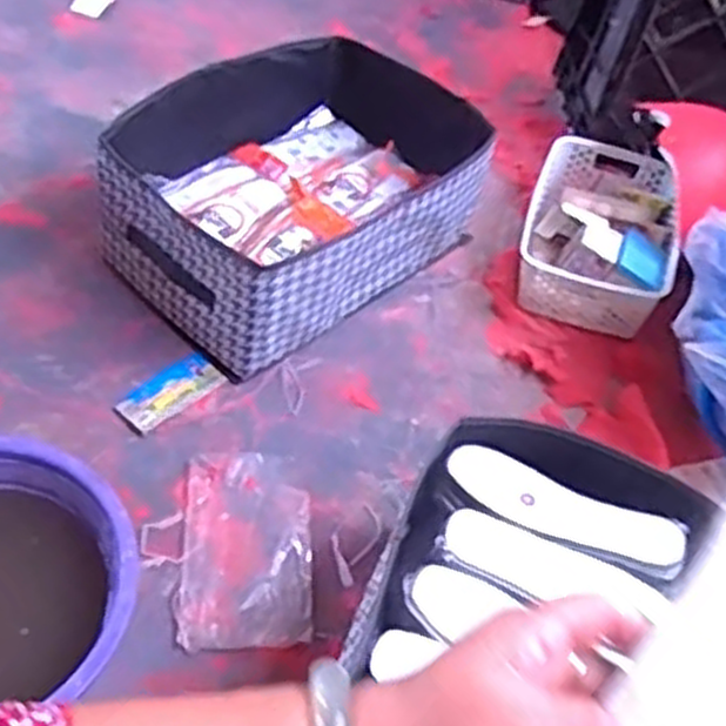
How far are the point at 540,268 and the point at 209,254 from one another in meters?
0.444

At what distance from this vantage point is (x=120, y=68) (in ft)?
4.793

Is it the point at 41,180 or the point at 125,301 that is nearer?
the point at 125,301

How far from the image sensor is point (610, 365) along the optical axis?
1.177 metres

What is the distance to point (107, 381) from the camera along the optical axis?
1.080 m

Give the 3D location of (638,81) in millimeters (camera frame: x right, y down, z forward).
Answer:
(393, -402, 1335)

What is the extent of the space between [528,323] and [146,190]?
0.508 meters

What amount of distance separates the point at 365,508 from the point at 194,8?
937 millimetres

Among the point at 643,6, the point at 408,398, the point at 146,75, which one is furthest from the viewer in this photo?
the point at 146,75

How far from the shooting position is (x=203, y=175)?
4.060 feet

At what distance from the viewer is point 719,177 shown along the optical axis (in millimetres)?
1205

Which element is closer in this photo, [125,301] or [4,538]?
[4,538]

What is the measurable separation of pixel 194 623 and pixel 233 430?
8.90 inches

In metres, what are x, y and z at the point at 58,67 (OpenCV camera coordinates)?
(-0.474, -0.459, 1.448)

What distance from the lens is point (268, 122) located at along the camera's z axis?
127.6 centimetres

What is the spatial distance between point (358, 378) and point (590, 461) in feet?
1.112

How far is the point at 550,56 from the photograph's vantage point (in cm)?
166.0

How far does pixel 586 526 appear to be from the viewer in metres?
0.870

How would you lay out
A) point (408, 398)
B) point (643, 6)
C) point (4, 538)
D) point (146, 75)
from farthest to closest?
point (146, 75)
point (643, 6)
point (408, 398)
point (4, 538)

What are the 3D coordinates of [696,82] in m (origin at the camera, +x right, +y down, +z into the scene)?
(0.484, -0.408, 1.361)

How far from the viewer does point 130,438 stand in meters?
1.035

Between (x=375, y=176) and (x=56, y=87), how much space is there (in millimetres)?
530
